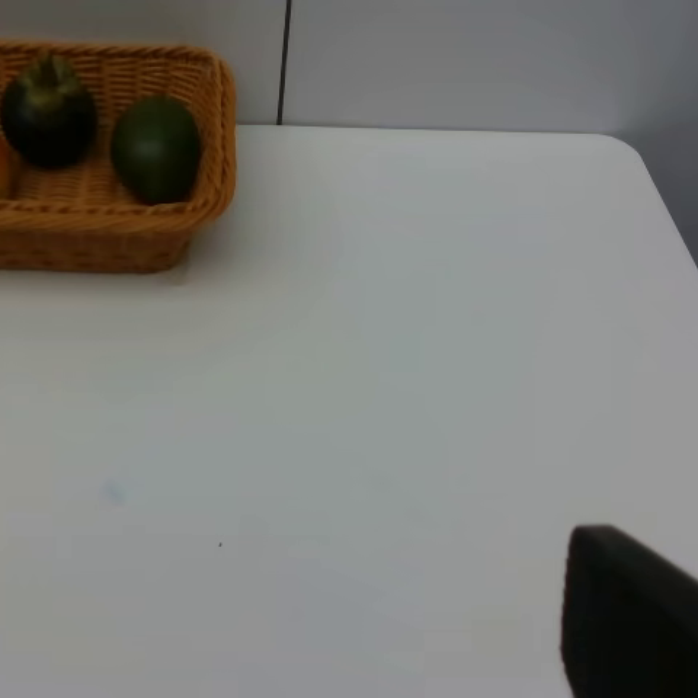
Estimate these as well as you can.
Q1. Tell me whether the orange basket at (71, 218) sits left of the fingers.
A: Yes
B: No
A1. A

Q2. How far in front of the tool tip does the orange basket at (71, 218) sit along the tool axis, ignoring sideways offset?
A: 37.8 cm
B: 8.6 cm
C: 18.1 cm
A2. A

